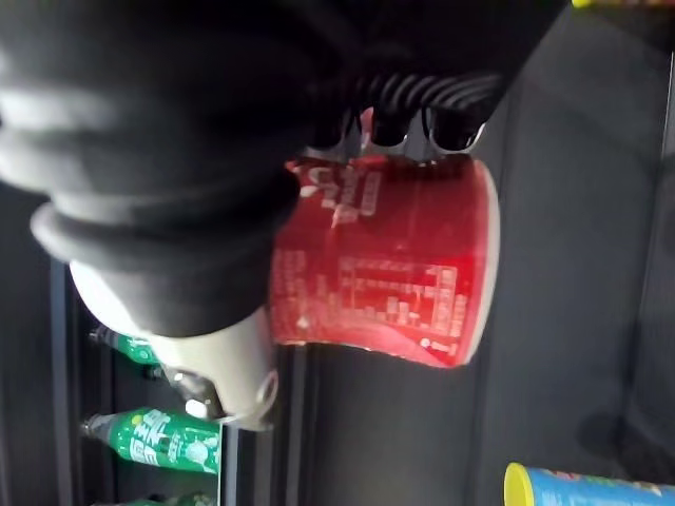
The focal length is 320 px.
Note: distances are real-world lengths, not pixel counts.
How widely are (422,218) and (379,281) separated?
0.02 metres

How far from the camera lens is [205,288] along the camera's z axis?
0.06 metres

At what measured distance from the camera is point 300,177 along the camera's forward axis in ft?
0.32

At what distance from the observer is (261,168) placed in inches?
2.09

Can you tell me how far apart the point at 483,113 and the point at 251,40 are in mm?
72

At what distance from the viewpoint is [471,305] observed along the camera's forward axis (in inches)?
3.52

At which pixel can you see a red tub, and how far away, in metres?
(389, 263), 0.091 metres

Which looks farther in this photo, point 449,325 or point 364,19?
point 449,325

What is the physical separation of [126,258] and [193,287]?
1.2cm

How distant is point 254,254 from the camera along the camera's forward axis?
63 millimetres

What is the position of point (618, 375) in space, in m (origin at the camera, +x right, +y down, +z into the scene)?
(0.347, 0.133, 0.378)

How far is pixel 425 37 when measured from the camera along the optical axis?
62 millimetres

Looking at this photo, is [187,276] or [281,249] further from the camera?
[281,249]

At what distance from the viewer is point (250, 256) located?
63 mm

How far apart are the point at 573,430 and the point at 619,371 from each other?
9.2 centimetres

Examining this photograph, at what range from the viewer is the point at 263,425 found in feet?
0.33

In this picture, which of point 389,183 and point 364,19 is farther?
point 389,183

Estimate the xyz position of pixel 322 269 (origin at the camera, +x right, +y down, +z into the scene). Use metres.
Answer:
(-0.002, 0.001, 0.094)
